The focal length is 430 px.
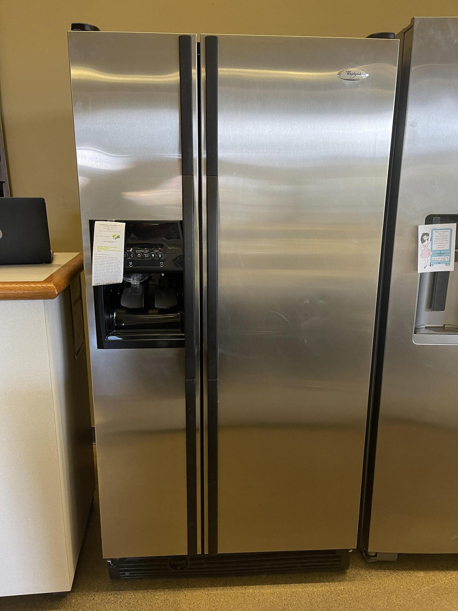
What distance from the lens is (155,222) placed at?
130 cm

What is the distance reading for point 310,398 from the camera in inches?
58.6

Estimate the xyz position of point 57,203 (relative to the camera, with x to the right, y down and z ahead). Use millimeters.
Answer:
(-864, -517, 2146)

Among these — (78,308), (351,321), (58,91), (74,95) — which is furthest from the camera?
(58,91)

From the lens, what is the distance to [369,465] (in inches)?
63.8

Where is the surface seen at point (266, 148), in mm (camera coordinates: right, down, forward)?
(114, -472, 1285)

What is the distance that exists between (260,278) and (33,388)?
792 millimetres

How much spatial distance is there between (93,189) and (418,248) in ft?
3.41

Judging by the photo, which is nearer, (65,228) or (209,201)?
(209,201)

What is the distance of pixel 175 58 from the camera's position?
1205 millimetres

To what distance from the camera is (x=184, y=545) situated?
159 centimetres

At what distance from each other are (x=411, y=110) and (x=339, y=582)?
173cm

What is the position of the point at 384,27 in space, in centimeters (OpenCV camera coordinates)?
(75, -134, 206)

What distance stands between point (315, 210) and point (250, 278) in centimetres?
30

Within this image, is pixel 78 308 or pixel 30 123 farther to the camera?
pixel 30 123

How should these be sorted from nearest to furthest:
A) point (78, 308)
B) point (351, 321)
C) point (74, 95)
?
1. point (74, 95)
2. point (351, 321)
3. point (78, 308)

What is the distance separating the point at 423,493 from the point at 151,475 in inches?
40.2

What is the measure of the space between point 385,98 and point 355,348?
2.59 ft

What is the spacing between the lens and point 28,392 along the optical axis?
4.37 ft

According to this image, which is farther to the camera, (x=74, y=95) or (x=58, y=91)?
(x=58, y=91)

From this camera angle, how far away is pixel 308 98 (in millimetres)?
1268

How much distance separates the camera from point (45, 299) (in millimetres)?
1252

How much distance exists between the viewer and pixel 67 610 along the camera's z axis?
1.53 m
